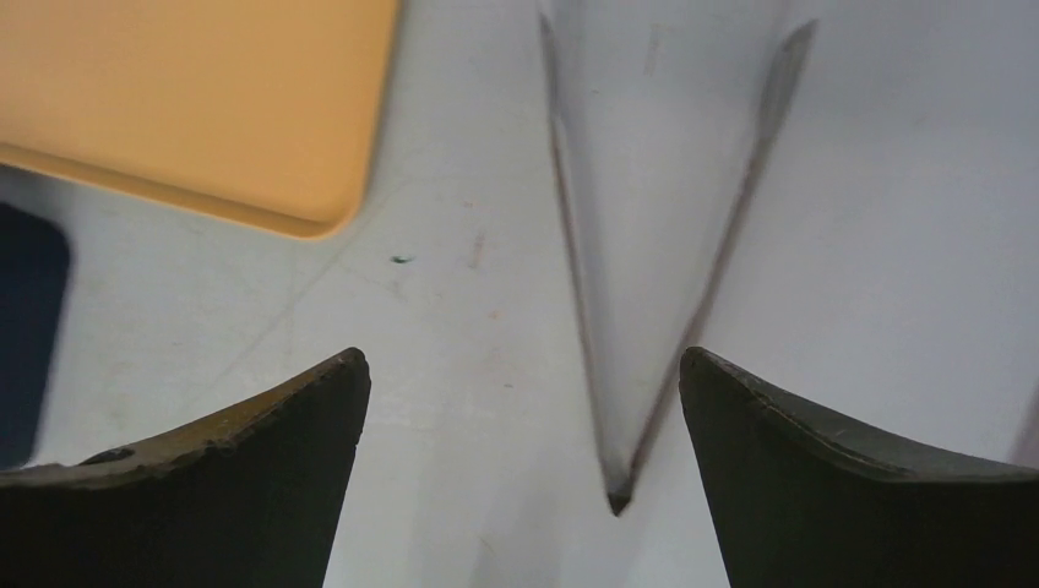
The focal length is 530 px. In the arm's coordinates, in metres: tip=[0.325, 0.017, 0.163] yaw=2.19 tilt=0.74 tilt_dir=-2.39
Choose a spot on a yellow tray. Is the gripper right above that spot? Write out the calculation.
Yellow tray: at (185, 103)
Spot straight below the gripper: (557, 283)
Offset right in the image ≈ -0.217 m
Offset up in the image ≈ 0.108 m
Image right, in the arm's axes = (cos(yaw), sin(yaw)) = (cos(2.19), sin(2.19)) = (-0.580, 0.814)
Image up, in the arm's axes = (-sin(yaw), cos(yaw)) = (-0.814, -0.580)
Move = offset right × image right + offset up × image up = -0.217 × (-0.580, 0.814) + 0.108 × (-0.814, -0.580) = (0.038, -0.239) m
Target = tip + move = (0.325, 0.017) + (0.038, -0.239) = (0.363, -0.222) m
Length of the move = √(0.038² + (-0.239)²) = 0.242 m
Lined up (within 0.02 m)? 0.242 ≥ 0.02, so no
